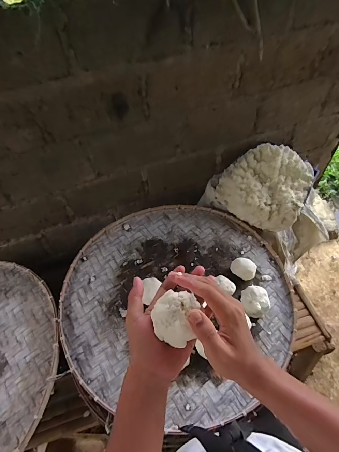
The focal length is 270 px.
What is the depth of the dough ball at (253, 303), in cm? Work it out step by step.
Opposite edges: (255, 285), (255, 318)
True span ~ 9.8 cm
Span in pixels = 318 - 285 = 33 px
Distance = focal length * true span / span in pixels = 270 * 9.8 / 33 = 80.2 cm
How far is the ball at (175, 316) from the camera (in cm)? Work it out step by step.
Opposite edges: (172, 290), (172, 347)
True span ~ 7.6 cm
Span in pixels = 347 - 290 = 57 px
Distance = focal length * true span / span in pixels = 270 * 7.6 / 57 = 36.0 cm
